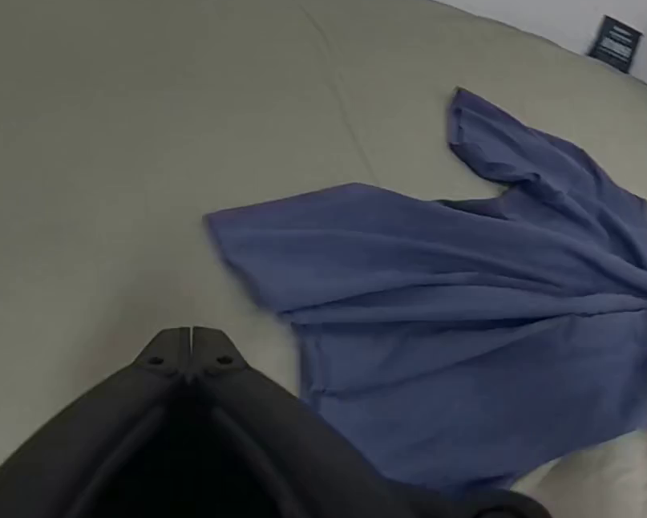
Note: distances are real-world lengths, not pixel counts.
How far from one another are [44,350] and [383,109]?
17.98 inches

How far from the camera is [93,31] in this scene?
18.62 inches

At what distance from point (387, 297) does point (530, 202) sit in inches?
9.55

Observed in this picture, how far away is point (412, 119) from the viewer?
55.1 cm

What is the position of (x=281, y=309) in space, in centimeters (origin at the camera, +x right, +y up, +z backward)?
(-3.0, -3.7, -33.9)

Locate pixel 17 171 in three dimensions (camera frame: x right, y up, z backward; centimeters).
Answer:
(-25.8, 6.5, -32.1)

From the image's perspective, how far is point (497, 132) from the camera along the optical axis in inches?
22.38

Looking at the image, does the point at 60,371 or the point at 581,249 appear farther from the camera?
the point at 581,249

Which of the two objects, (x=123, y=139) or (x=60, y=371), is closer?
(x=60, y=371)

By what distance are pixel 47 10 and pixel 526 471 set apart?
75.4 centimetres

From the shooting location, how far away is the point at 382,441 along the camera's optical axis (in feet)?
0.998

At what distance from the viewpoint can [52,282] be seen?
0.284 meters

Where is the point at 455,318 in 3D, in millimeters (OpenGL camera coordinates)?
(113, -53, -385)

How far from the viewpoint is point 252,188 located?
0.399 meters

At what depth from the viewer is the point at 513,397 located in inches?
14.03

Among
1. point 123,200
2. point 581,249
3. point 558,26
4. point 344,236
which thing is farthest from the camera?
point 558,26

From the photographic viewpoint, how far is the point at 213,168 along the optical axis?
397 mm

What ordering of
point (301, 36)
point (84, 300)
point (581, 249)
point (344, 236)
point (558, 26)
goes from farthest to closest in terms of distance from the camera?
point (558, 26) → point (301, 36) → point (581, 249) → point (344, 236) → point (84, 300)

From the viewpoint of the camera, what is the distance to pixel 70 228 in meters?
0.313

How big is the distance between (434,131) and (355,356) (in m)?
0.327

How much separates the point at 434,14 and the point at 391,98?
447 mm

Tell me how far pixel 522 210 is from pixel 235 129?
1.078 ft
